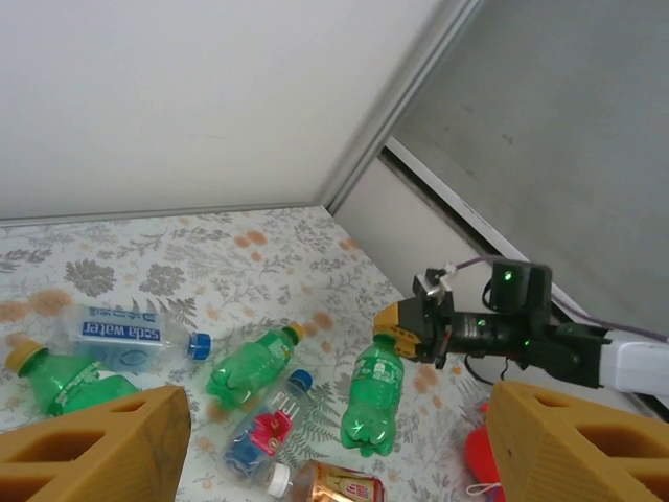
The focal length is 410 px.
[INFO] less depth (pixel (383,365) vs pixel (232,33)): pixel (383,365)
[INFO] depth to pixel (374,19) (centimetres): 74
[INFO] pixel (246,367) camera range (centimetres): 48
